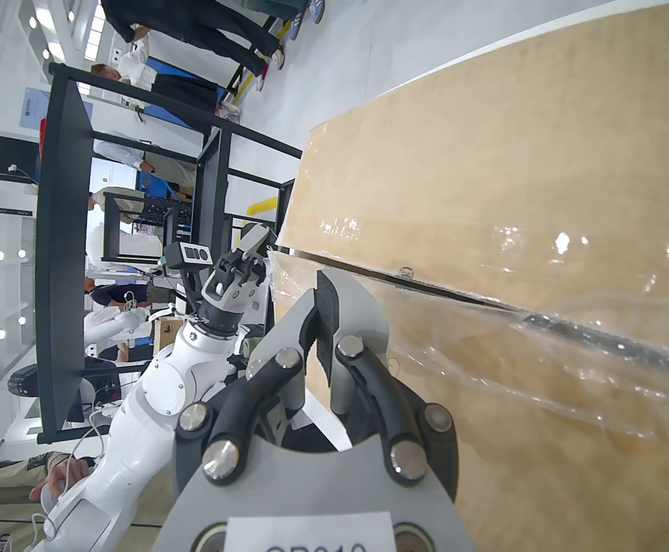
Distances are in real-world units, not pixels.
> dist the point at x=431, y=215 to the point at x=399, y=357?
about 8.1 cm
> From where this photo was taken, how far away is the point at x=248, y=257?
about 31.8 cm
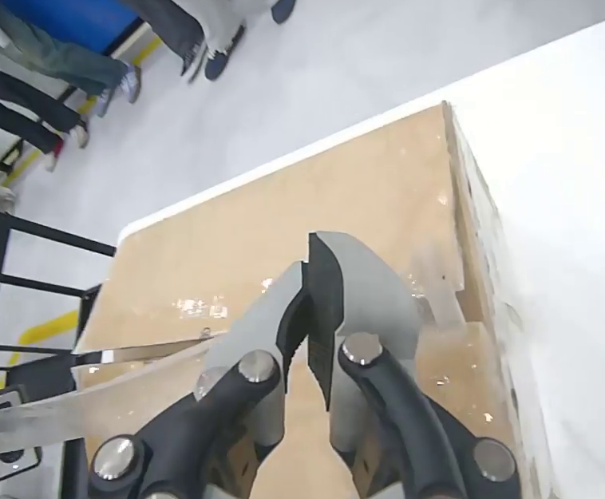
> dist the point at x=329, y=69 to the point at x=487, y=156?
about 122.9 cm
> From where this photo was taken, how far away is the point at x=379, y=247?
about 19.9 cm
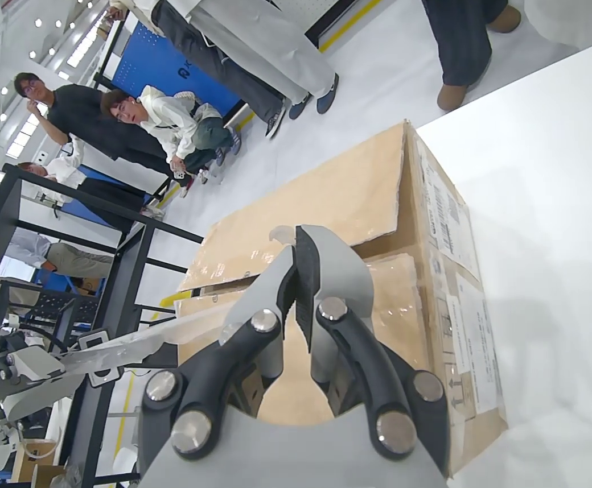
> dist the point at x=446, y=298 to the point at x=263, y=45?
about 174.7 cm
> From where this photo was taken, how far away is the point at x=81, y=363?
about 23.1 cm
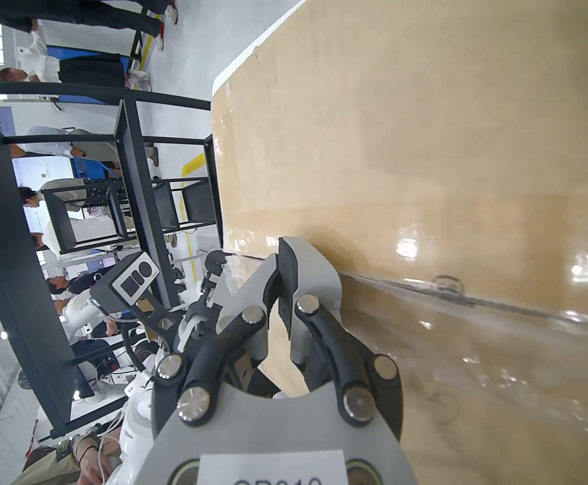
> dist the point at x=174, y=375 to the point at x=139, y=148?
about 59.8 cm
> From where this photo was taken, how far away is the point at x=392, y=387?
about 6.5 cm
